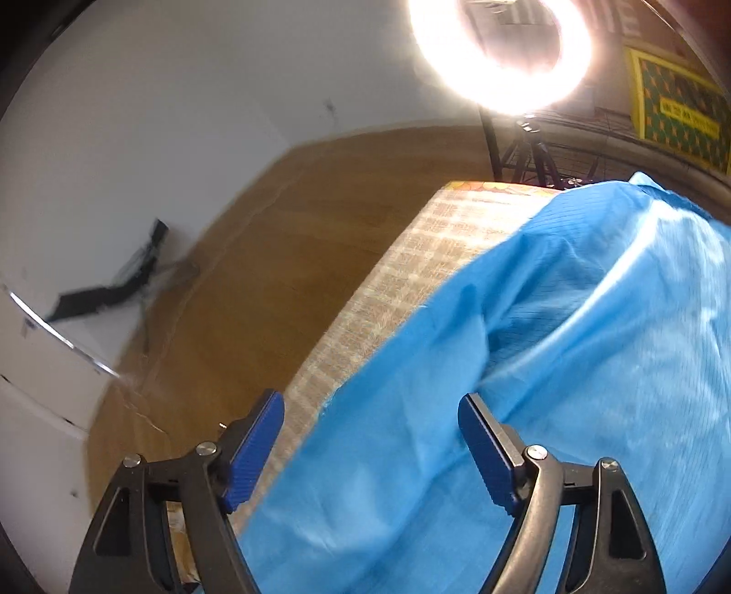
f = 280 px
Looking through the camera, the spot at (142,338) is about 152 cm away.
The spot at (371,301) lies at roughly 34 cm from the camera.
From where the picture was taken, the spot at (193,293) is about 137 cm away.
